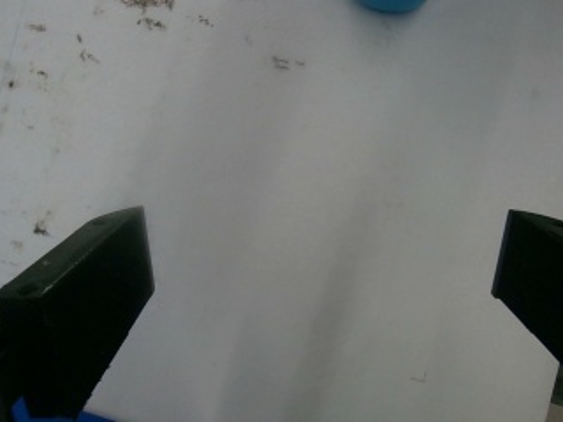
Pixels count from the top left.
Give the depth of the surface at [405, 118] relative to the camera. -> ~18.2 centimetres.
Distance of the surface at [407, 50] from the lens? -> ~18.4 centimetres.
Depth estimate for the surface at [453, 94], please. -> ~18.2 centimetres.
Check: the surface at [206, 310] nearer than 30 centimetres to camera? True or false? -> True.
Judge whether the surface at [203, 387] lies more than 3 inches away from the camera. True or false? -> True.
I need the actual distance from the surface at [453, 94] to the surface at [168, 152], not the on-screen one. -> ~14.0 centimetres.
